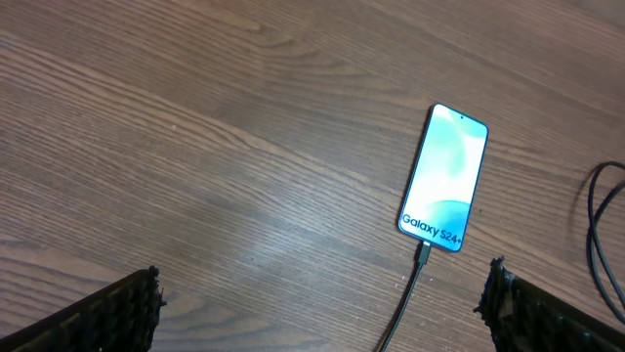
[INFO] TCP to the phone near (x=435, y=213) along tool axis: 21.5 centimetres
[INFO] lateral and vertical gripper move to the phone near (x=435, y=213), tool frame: right: 13.0 centimetres, down: 11.1 centimetres
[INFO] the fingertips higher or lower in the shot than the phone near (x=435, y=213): lower
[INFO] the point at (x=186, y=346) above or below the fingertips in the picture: below
